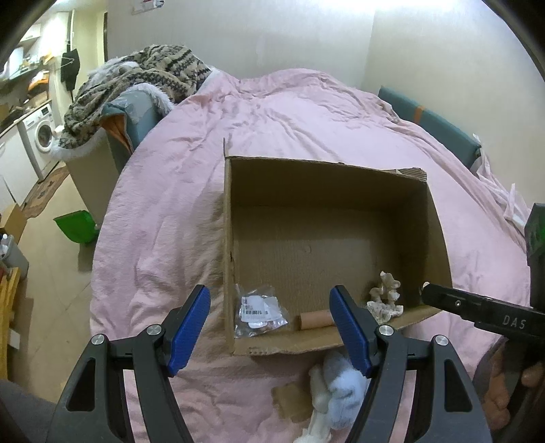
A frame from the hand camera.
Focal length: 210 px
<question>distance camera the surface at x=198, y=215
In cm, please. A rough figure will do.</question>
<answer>Somewhere near 34 centimeters.</answer>
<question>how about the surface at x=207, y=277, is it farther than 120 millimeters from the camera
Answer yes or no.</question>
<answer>yes</answer>
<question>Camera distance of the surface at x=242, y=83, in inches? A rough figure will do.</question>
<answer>45 inches.</answer>
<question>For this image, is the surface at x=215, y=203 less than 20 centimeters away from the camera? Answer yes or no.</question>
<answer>no</answer>
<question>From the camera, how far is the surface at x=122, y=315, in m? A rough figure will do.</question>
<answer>Approximately 0.23 meters.</answer>
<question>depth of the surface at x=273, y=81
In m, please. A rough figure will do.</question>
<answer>It's about 1.12 meters away.</answer>
